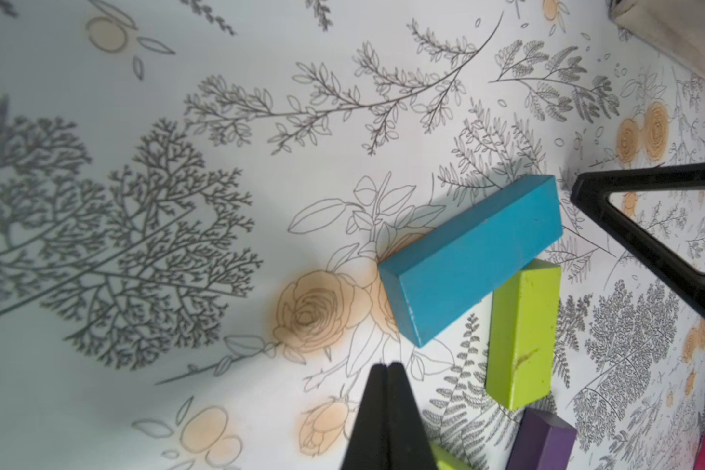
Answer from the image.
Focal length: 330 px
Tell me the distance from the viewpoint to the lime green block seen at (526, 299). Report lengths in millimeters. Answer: 142 millimeters.
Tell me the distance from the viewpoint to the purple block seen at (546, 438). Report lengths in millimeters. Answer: 160 millimeters.
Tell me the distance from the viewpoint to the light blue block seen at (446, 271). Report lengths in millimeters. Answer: 118 millimeters.
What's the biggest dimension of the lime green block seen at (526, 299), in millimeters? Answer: 62 millimeters.
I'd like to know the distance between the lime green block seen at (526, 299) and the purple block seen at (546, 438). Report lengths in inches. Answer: 2.9 inches.
